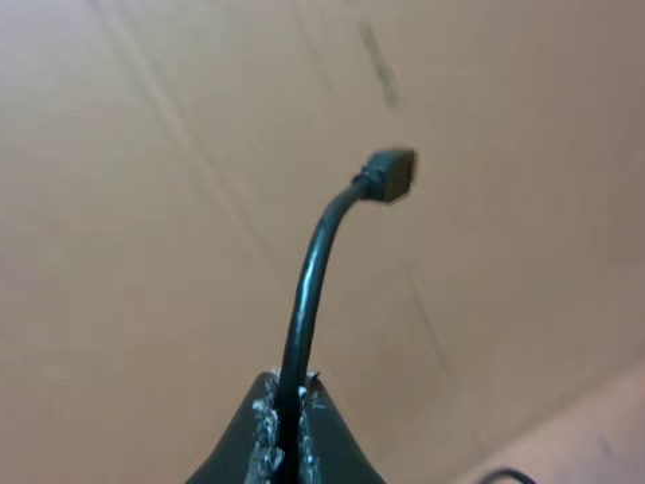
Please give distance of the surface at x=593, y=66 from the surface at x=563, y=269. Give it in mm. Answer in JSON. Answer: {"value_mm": 243}
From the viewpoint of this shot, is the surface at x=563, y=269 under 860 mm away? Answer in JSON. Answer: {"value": true}
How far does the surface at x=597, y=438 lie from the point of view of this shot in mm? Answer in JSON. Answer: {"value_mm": 575}
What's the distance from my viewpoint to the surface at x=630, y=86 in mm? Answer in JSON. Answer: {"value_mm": 497}
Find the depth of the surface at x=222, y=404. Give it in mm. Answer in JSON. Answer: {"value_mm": 485}
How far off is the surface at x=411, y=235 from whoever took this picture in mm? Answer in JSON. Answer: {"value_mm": 482}
